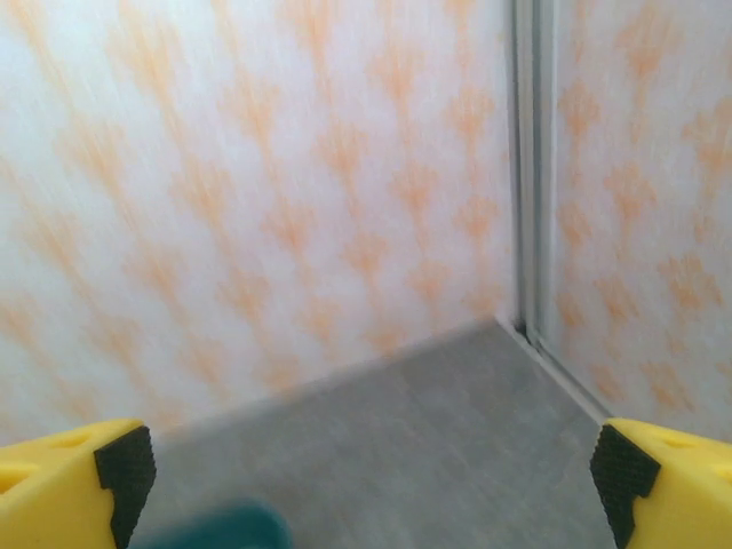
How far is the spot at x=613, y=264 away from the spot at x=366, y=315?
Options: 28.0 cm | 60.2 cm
28.0 cm
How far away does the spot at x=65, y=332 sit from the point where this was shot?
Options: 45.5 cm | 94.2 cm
45.5 cm
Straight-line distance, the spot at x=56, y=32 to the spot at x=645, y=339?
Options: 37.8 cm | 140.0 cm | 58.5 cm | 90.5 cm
58.5 cm
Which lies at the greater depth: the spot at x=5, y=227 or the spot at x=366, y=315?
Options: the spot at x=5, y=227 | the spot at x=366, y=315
the spot at x=366, y=315
